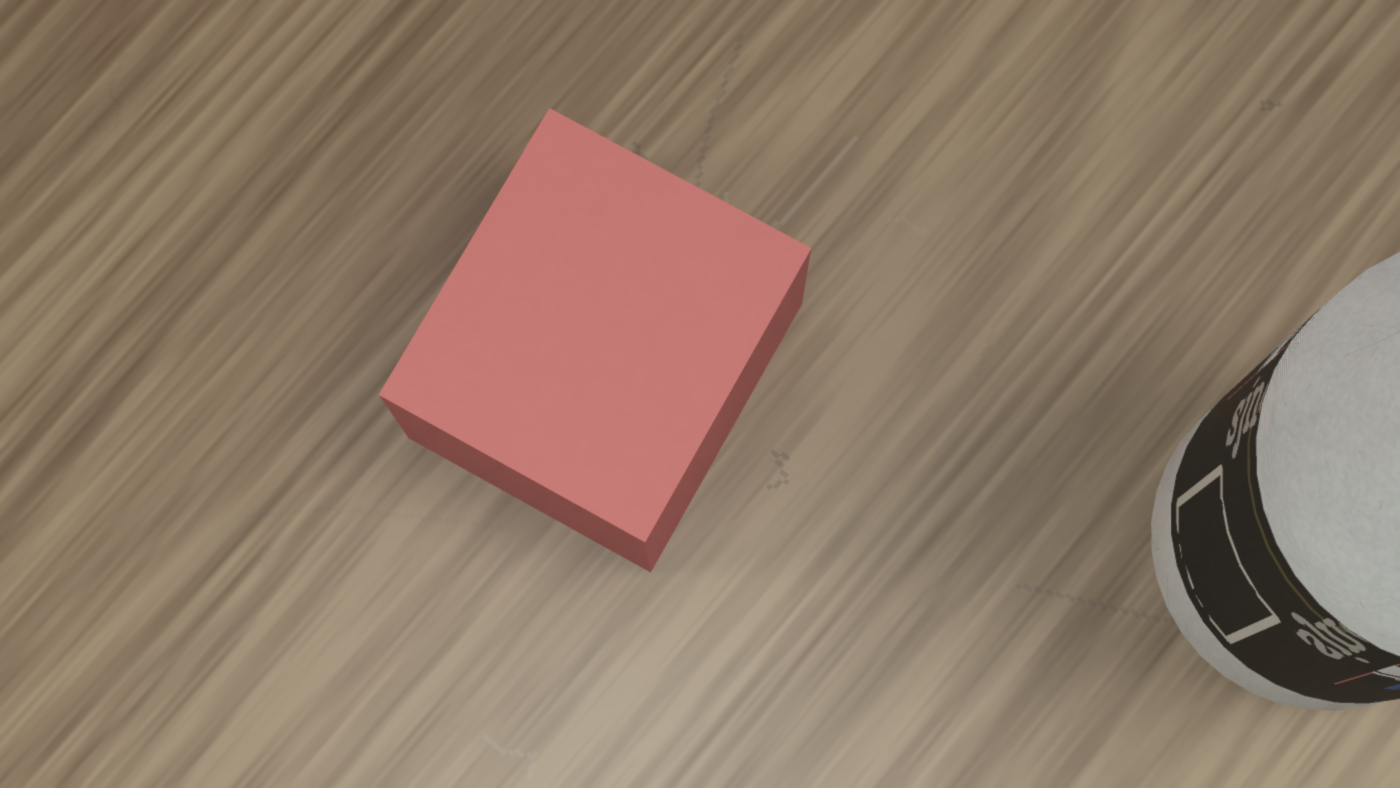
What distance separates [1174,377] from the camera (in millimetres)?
337

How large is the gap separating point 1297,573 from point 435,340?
0.114 m

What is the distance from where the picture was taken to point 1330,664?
285 millimetres

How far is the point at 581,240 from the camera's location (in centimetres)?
30.9

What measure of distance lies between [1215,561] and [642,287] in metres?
0.082

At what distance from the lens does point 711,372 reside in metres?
0.306

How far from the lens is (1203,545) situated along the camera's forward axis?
11.79 inches

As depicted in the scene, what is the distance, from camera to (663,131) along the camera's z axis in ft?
1.132

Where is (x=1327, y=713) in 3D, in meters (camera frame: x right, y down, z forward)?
(0.088, 0.045, 0.328)

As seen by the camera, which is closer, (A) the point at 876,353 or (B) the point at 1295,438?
(B) the point at 1295,438

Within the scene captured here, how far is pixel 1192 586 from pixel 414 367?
0.351 ft

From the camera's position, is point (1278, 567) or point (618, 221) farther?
point (618, 221)

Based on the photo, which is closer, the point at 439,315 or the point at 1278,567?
the point at 1278,567

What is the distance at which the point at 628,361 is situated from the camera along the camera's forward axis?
306 millimetres

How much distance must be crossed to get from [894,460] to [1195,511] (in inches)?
1.94

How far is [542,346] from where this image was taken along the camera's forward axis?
306mm

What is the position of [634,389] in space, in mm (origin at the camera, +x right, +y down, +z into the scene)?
(-9, -1, 305)
